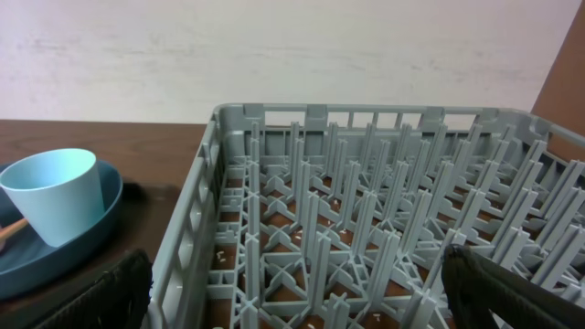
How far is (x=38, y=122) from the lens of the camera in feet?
1.90

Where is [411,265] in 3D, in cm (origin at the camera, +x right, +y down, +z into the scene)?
(12.0, 10.1, 29.1)

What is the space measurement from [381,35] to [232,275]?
49.3 cm

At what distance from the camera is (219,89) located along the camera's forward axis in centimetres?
58.3

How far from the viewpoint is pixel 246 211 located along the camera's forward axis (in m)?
0.37

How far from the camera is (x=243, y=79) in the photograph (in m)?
0.58

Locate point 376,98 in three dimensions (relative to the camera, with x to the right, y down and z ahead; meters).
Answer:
(0.177, -0.133, 0.606)

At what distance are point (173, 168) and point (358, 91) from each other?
1.249ft

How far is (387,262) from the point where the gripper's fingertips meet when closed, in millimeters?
162

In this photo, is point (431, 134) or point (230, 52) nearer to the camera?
point (431, 134)

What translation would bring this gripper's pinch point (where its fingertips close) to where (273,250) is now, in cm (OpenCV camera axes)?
(-1.7, 5.8, 21.9)

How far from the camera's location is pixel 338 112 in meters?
0.48

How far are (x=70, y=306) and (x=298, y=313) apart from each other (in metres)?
0.22

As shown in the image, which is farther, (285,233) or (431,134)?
(431,134)

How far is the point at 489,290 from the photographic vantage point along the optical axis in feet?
0.24

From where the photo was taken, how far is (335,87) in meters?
0.59

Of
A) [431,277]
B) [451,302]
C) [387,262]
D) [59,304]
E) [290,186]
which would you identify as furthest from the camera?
[290,186]

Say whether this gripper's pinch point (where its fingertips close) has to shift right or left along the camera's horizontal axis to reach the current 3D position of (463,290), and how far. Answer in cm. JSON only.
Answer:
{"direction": "right", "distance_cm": 5.0}

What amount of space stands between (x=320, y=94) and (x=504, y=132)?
322 millimetres

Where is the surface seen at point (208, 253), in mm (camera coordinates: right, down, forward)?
(-78, 87, 286)

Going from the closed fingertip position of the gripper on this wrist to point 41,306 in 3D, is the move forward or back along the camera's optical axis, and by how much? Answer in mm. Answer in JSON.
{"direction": "back", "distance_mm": 36}

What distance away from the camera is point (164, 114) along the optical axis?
0.60 metres

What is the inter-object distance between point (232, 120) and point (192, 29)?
0.724ft

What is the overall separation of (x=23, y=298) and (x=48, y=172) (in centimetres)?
12.0

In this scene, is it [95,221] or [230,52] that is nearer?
[95,221]

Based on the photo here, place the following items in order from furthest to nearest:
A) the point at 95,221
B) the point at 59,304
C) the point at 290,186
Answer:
the point at 290,186, the point at 95,221, the point at 59,304

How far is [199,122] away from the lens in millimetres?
615
